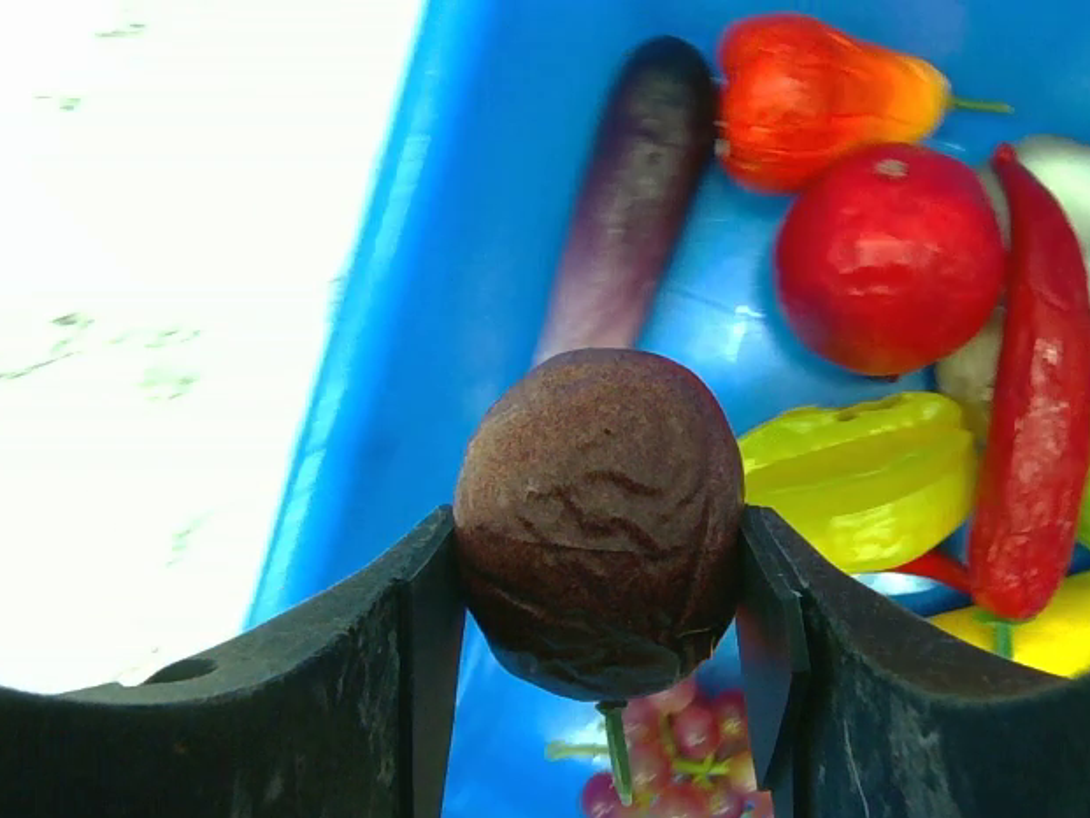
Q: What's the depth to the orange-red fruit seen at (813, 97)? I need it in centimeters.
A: about 24.0 cm
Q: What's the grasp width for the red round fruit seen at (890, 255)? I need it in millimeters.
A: about 67 mm
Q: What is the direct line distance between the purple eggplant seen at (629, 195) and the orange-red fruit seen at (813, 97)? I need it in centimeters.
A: about 6.7 cm
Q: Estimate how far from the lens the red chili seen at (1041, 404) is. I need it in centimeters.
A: about 23.0 cm
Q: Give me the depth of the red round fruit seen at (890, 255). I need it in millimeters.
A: about 223 mm
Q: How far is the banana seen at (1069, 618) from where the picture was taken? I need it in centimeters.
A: about 26.2 cm
